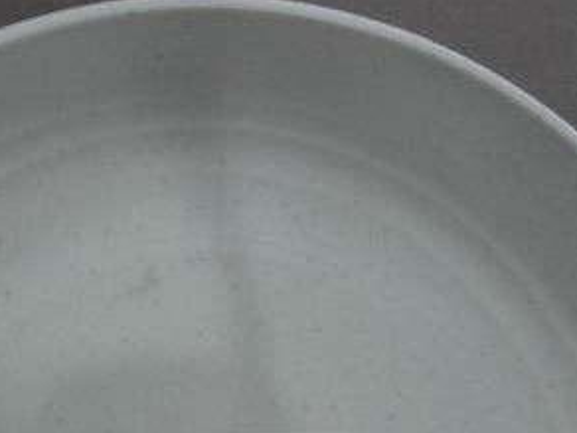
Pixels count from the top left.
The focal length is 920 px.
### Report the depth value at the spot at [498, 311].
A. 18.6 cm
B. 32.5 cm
A

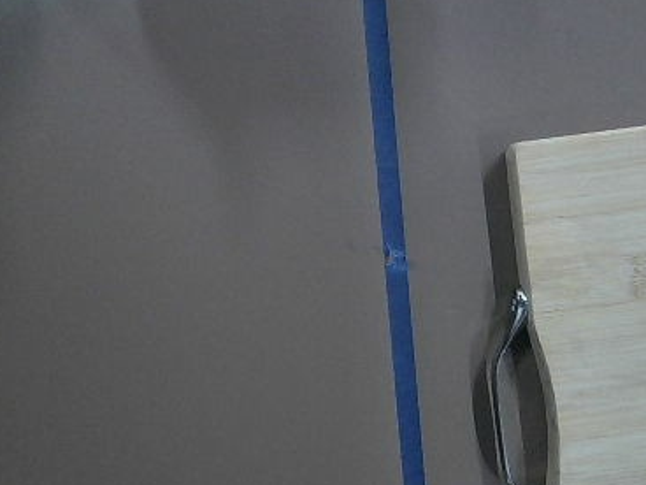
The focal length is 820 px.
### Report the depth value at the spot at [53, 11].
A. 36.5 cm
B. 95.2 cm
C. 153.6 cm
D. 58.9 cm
A

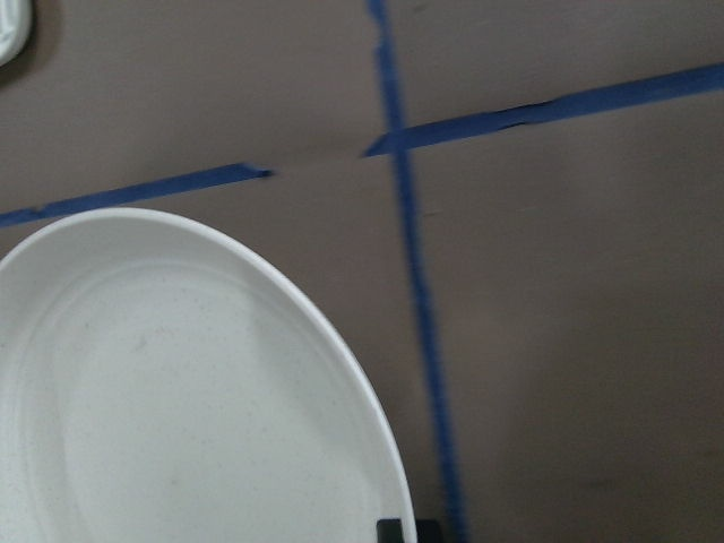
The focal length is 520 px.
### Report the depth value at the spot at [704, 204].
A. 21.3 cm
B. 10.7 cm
A

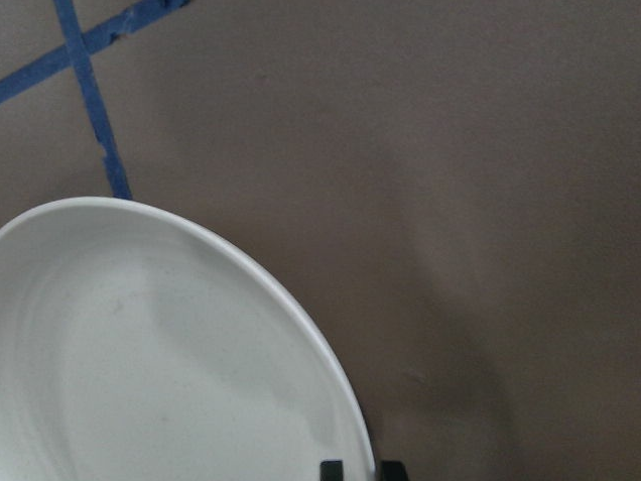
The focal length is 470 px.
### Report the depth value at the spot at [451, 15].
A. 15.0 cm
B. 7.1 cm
A

